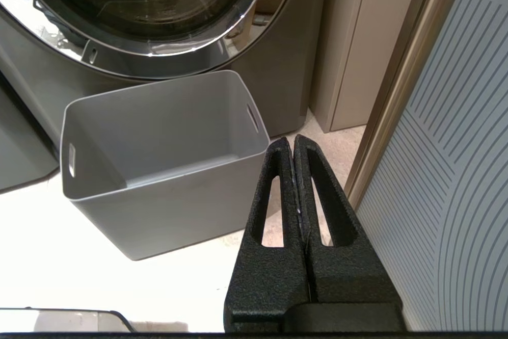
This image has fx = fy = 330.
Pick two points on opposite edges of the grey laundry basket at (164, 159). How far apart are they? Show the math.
True size ≈ 36.5 cm
Edge pixels: (148, 84), (183, 245)
Size in the image = sqrt((183 - 148)^2 + (245 - 84)^2) = 165 px
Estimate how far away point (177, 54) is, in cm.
64.5
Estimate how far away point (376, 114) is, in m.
0.391
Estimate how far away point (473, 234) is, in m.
0.383
